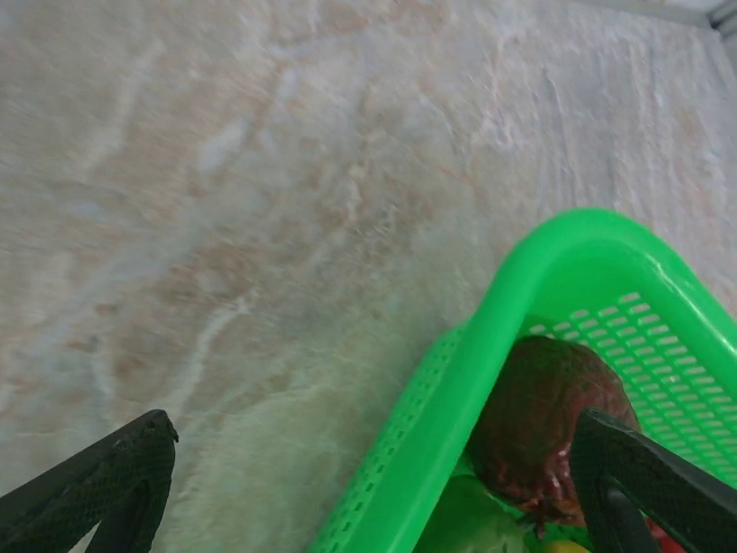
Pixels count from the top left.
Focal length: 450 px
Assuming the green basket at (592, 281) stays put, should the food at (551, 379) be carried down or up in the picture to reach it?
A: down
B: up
B: up

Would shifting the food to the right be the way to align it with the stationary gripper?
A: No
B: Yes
A: No

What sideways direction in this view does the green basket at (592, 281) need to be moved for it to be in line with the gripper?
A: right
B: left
B: left

